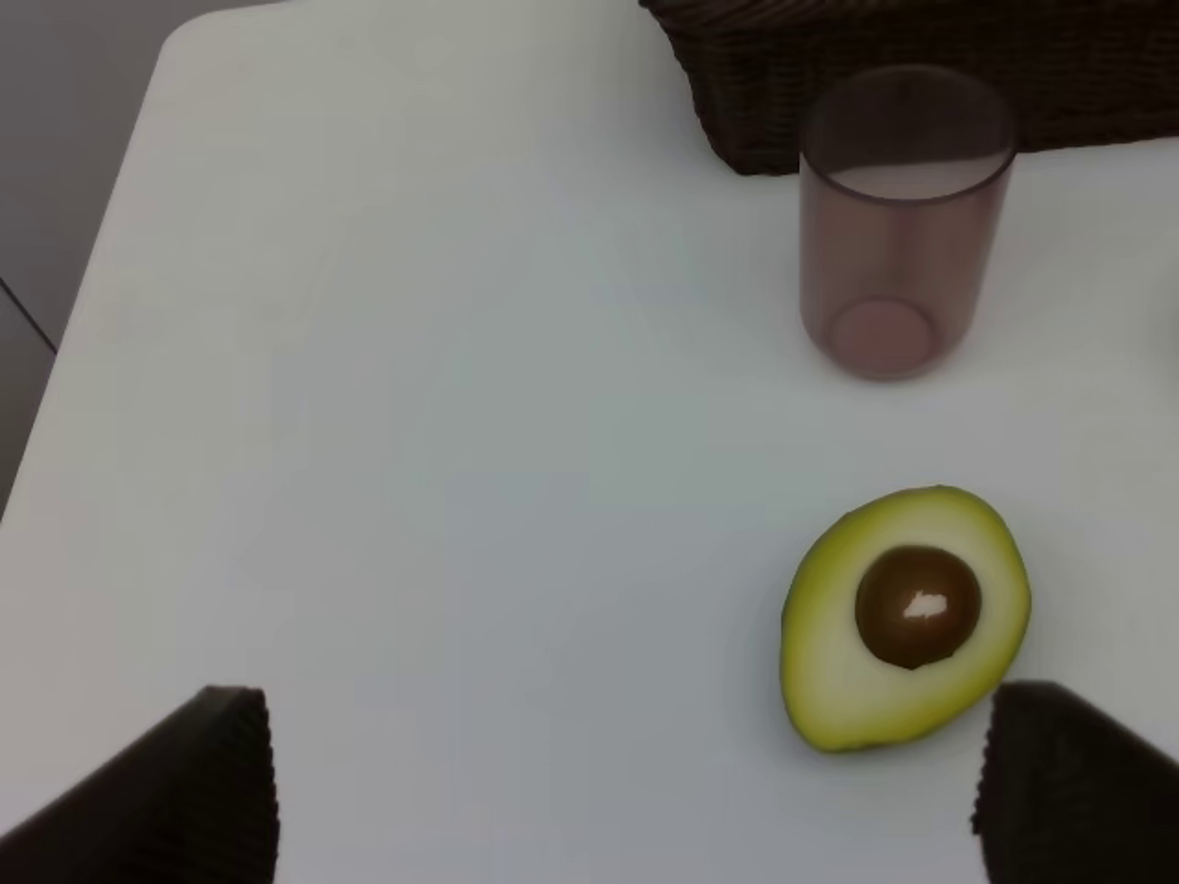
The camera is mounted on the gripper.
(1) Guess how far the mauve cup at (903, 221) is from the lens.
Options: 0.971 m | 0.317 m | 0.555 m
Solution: 0.317 m
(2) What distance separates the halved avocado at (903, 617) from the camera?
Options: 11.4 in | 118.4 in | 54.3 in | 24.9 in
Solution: 11.4 in
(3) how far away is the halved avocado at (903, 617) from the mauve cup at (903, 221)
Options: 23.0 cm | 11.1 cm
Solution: 11.1 cm
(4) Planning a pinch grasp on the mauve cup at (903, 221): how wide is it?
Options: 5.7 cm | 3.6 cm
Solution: 5.7 cm
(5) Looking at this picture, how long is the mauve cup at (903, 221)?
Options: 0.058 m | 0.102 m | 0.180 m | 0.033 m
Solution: 0.102 m
